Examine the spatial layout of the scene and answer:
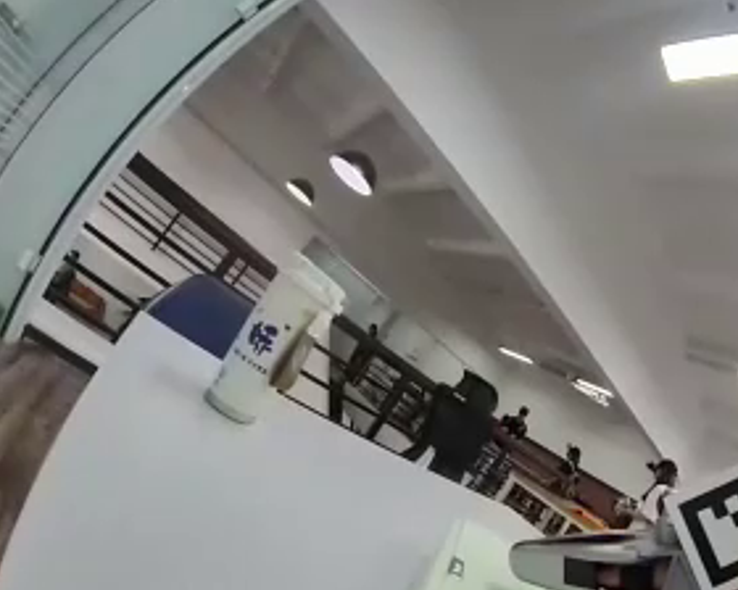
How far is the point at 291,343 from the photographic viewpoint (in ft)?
1.566

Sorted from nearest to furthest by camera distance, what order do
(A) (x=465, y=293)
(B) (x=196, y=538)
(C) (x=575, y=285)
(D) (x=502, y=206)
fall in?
(B) (x=196, y=538)
(D) (x=502, y=206)
(C) (x=575, y=285)
(A) (x=465, y=293)

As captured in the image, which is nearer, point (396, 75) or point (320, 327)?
point (320, 327)

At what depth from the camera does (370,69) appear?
7.651 feet

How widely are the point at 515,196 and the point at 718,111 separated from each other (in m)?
1.594

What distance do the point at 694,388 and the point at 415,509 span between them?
19.812 ft

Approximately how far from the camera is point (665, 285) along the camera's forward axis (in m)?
3.724

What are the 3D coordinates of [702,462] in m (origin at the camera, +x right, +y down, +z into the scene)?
(5.032, 2.451, 4.263)

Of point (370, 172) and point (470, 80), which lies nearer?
point (470, 80)

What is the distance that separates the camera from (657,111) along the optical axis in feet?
8.040

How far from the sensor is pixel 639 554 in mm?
163

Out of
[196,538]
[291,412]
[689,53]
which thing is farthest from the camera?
[689,53]

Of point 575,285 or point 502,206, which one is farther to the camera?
point 575,285

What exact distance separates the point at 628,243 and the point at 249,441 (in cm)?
398.0

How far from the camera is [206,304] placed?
3.716 ft

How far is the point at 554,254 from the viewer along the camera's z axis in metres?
3.013

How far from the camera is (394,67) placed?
2321mm

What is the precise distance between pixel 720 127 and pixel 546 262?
5.514 feet

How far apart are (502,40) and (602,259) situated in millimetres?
2018

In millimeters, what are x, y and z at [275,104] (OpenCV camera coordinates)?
(-1482, -2804, 6258)

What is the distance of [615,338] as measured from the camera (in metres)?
3.455

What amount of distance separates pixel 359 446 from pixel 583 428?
5522 mm

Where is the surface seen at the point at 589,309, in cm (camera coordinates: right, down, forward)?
(193.9, 5.8, 324.4)
